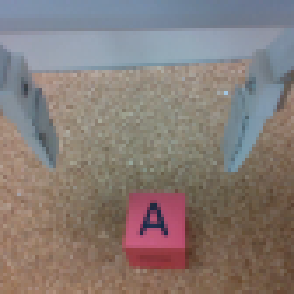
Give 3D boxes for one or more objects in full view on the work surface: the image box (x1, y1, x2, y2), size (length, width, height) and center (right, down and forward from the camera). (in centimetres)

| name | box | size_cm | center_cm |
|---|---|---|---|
| red cube block | [122, 192, 186, 270] | [3.4, 3.4, 3.5] | [0.6, 5.2, 22.3] |

